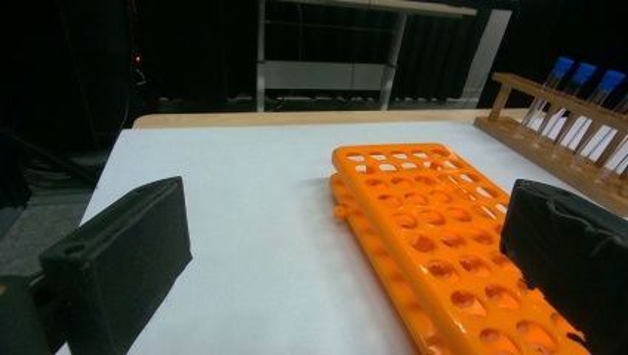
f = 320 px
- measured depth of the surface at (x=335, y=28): 1.9 m
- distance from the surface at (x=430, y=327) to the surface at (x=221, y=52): 1.6 m
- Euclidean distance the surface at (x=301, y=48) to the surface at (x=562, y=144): 1.7 m
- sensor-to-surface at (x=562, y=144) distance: 0.5 m
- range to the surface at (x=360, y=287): 0.2 m
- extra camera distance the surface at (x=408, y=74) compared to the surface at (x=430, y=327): 2.2 m
